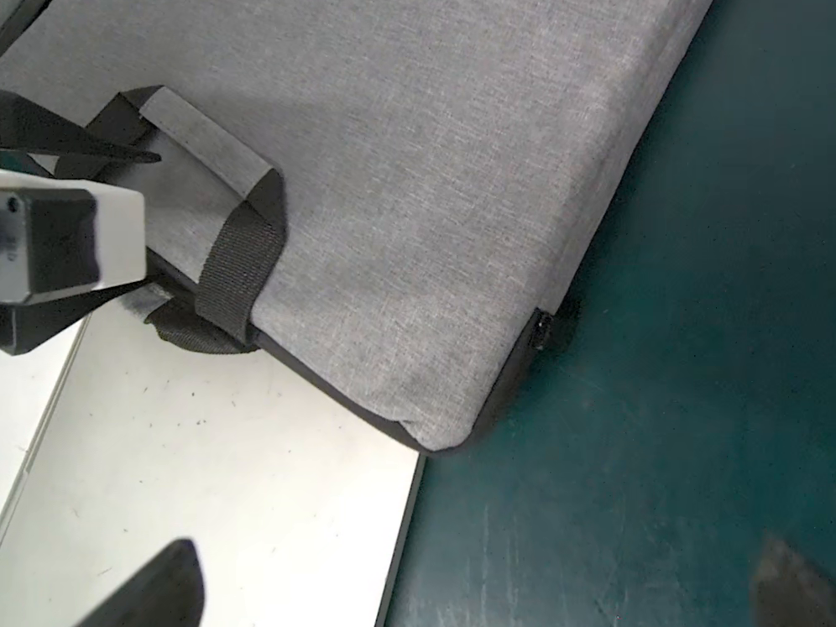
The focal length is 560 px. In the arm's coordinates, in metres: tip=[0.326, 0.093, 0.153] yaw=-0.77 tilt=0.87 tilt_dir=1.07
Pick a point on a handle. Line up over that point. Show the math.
Handle: pixel (213, 145)
Going straight down, the gripper lands at: (578, 527)
Offset right in the picture ≈ -0.155 m
Offset up in the picture ≈ 0.155 m
Picture right, in the arm's axes = (cos(yaw), sin(yaw)) = (cos(-0.77), sin(-0.77)) = (0.718, -0.696)
Picture up, in the arm's axes = (-sin(yaw), cos(yaw)) = (0.696, 0.718)
Move = offset right × picture right + offset up × picture up = -0.155 × (0.718, -0.696) + 0.155 × (0.696, 0.718) = (-0.003, 0.219) m
New position = tip + move = (0.326, 0.093) + (-0.003, 0.219) = (0.323, 0.312) m
Distance to move = √((-0.003)² + 0.219²) = 0.219 m
Lined up already (within 0.02 m)? 0.219 ≥ 0.02, so no
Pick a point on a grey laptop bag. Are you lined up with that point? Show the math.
Grey laptop bag: pixel (429, 49)
Going straight down, the gripper lands at: (578, 527)
Offset right in the picture ≈ -0.049 m
Offset up in the picture ≈ 0.192 m
Picture right, in the arm's axes = (cos(yaw), sin(yaw)) = (cos(-0.77), sin(-0.77)) = (0.718, -0.696)
Picture up, in the arm's axes = (-sin(yaw), cos(yaw)) = (0.696, 0.718)
Move = offset right × picture right + offset up × picture up = -0.049 × (0.718, -0.696) + 0.192 × (0.696, 0.718) = (0.098, 0.172) m
New position = tip + move = (0.326, 0.093) + (0.098, 0.172) = (0.424, 0.265) m
Distance to move = √(0.098² + 0.172²) = 0.198 m
Lined up (within 0.02 m)? 0.198 ≥ 0.02, so no
